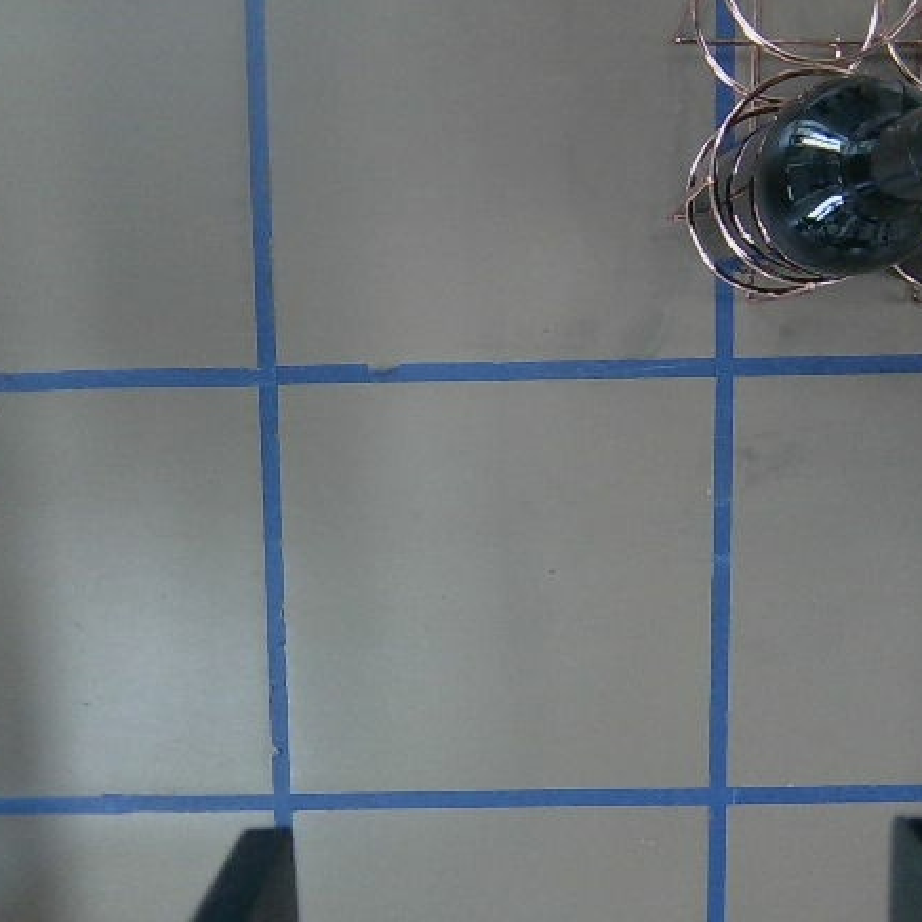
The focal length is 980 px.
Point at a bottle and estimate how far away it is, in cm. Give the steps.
Location: (830, 190)
Edge pixels: (805, 95), (913, 251)
Apparent span = √((913 - 805)² + (251 - 95)²) = 190 px
Real span ≈ 6.8 cm
Depth = focal length × real span / apparent span = 980 × 6.8 / 190 = 35.1 cm
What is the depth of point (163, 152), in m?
0.513
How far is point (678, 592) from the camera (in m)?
0.536
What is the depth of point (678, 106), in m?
0.508
